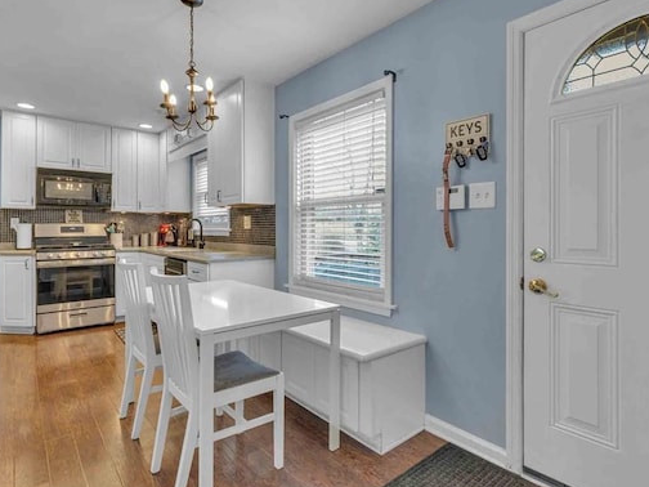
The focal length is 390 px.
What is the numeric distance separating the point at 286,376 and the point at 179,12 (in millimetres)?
2366

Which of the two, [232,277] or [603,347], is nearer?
[603,347]

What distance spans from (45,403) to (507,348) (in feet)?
9.22

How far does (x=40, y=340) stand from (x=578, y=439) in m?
4.57

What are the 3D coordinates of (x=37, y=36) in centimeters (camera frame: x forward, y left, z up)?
(247, 191, 138)

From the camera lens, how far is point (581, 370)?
66.3 inches

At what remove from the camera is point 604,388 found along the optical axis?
163cm

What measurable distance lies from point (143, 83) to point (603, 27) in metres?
3.25

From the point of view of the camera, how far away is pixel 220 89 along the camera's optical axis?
11.6 ft

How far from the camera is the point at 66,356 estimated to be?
3.39m

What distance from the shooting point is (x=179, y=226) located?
5.42m

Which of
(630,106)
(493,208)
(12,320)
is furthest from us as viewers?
(12,320)

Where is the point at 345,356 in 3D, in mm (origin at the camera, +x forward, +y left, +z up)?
(2050, -109, -595)

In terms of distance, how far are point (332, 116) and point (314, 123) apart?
0.70 ft

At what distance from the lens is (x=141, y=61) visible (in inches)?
113

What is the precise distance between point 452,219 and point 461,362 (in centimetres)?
77

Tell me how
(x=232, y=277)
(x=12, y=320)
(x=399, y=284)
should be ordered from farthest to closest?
(x=12, y=320)
(x=232, y=277)
(x=399, y=284)

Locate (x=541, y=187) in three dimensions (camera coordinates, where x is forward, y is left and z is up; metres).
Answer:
(1.78, -0.97, 0.25)

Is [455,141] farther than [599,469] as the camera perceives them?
Yes

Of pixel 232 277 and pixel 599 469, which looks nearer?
pixel 599 469

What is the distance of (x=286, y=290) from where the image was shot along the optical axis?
342 cm

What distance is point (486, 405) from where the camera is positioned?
6.57ft

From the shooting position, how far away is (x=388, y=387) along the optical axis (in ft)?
6.79
